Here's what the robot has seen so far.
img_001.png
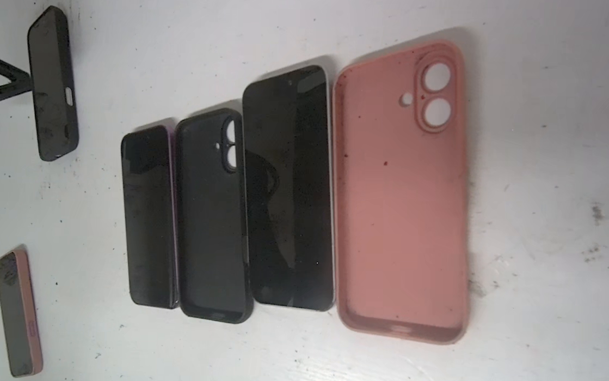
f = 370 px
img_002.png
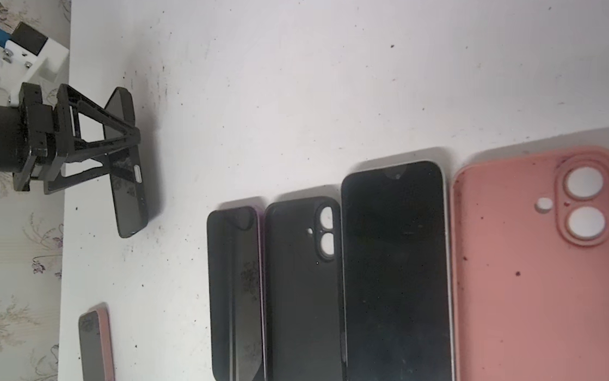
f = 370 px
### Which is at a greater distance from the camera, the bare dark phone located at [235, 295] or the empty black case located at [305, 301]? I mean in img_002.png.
The bare dark phone, it's more distant.

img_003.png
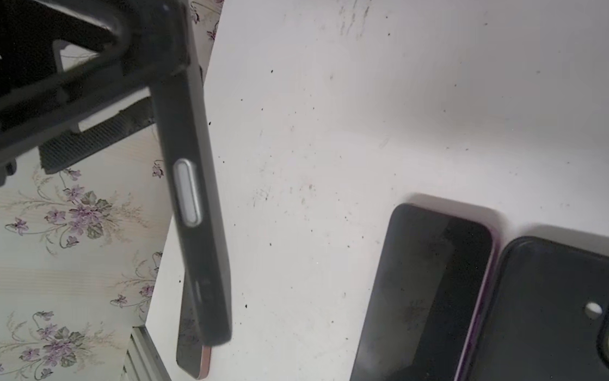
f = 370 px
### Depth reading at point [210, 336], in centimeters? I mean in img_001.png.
About 28.9 centimetres from the camera.

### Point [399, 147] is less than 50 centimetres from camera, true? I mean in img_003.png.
yes

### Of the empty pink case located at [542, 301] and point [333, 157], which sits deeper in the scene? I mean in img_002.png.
Point [333, 157], by depth.

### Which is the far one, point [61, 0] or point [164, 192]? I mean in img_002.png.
Probably point [61, 0].

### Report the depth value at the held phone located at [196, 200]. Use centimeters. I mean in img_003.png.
The camera is 10.7 centimetres from the held phone located at [196, 200].

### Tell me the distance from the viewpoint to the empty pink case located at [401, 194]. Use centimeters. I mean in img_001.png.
I'd estimate 21.2 centimetres.

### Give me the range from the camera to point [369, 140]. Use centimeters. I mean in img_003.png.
That's 29.0 centimetres.

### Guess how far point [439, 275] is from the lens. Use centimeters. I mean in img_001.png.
Depth: 19.7 centimetres.

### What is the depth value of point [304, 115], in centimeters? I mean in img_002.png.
The depth is 29.3 centimetres.

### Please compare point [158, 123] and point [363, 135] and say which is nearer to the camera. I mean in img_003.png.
Point [158, 123] is nearer.

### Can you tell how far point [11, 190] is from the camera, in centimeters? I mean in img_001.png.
49.5 centimetres, roughly.

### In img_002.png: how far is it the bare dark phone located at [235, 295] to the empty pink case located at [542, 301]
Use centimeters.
About 22.5 centimetres apart.

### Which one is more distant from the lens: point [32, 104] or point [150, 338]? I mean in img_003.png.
Point [150, 338] lies farther out.

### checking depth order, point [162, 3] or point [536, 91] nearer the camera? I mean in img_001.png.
Pretty sure it's point [536, 91].

